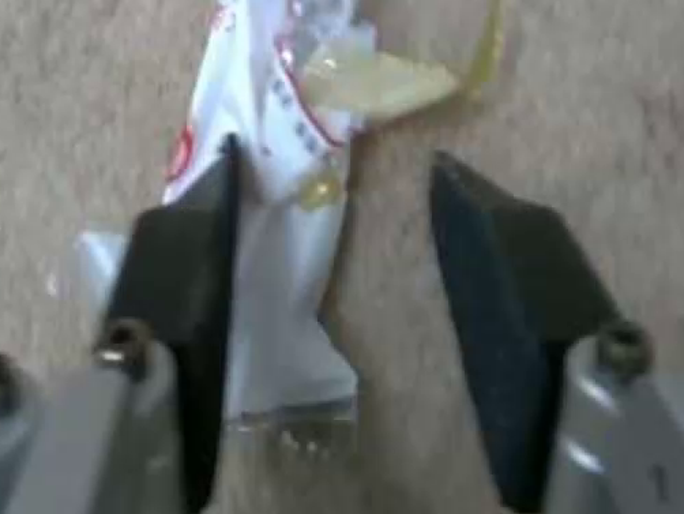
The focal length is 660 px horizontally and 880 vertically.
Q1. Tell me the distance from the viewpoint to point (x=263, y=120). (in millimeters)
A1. 133 mm.

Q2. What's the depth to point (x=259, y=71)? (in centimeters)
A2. 13.3 cm.

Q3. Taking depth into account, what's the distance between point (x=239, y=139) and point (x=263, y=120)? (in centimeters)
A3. 0.6 cm.

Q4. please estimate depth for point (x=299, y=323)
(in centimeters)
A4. 13.2 cm.

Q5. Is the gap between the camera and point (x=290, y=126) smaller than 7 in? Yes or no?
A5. Yes.

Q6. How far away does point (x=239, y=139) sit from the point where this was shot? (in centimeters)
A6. 13.1 cm.

